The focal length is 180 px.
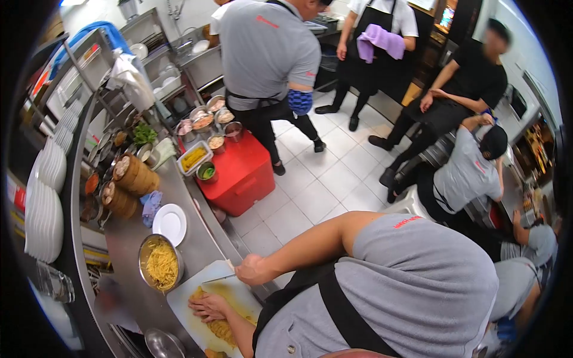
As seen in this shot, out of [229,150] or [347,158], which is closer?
[229,150]

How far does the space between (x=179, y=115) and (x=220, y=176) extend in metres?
1.563

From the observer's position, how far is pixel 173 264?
0.509m

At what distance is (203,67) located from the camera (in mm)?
1702

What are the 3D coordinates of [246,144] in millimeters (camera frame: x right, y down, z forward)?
(-282, -176, 1199)

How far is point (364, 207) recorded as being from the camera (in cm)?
150.5

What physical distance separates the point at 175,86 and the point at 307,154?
4.981 feet

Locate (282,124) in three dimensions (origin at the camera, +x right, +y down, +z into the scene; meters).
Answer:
(-0.074, -0.529, 2.045)

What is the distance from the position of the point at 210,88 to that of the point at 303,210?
174.4cm

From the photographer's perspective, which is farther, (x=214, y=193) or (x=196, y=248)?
(x=214, y=193)

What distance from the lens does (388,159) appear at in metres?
1.702

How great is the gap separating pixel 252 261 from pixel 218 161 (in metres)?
0.901

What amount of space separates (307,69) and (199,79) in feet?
5.396

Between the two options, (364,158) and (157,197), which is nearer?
(157,197)

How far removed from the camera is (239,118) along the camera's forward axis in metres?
1.084

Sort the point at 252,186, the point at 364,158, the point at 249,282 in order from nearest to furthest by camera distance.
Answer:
the point at 249,282, the point at 252,186, the point at 364,158

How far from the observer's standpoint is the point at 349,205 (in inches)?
60.44

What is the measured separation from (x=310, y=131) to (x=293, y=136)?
337 mm

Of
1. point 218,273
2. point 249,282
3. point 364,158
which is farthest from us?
point 364,158

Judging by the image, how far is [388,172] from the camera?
1.262 m

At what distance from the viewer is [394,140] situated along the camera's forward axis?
5.253 ft

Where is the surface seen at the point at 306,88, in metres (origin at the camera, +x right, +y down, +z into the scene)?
(0.067, -0.320, 0.660)

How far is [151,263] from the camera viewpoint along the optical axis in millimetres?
494
